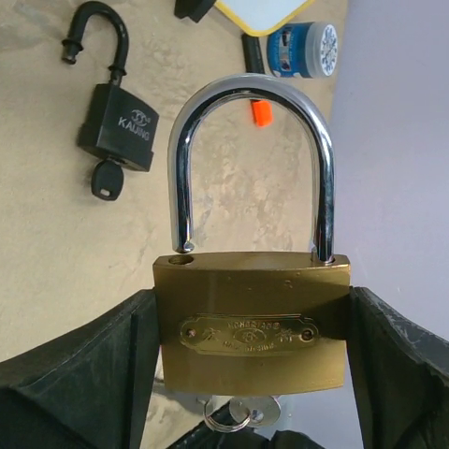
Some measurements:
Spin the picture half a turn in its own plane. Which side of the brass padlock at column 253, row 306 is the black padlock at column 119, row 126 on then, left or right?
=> Right.
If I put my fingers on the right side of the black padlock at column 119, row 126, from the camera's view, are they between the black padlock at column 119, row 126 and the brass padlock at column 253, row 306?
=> Yes.
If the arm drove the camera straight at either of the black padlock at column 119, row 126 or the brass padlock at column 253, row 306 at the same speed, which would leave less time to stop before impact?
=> The brass padlock.
